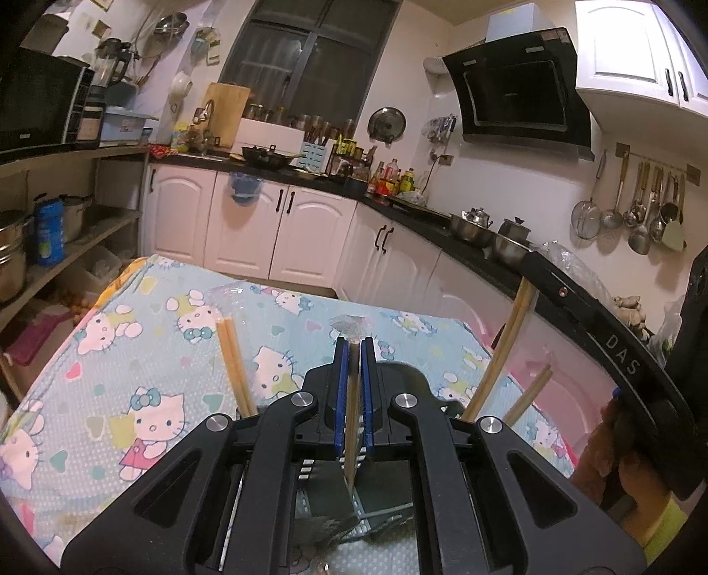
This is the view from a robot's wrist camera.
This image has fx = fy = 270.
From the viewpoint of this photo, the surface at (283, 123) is one hundred seventy-two centimetres away.
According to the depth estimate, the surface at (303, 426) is seven centimetres from the camera.
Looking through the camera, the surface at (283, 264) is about one hundred sixty centimetres away.
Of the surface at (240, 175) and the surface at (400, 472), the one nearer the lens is the surface at (400, 472).
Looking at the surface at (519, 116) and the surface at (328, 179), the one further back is the surface at (328, 179).
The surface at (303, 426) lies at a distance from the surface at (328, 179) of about one hundred eighty-six centimetres.
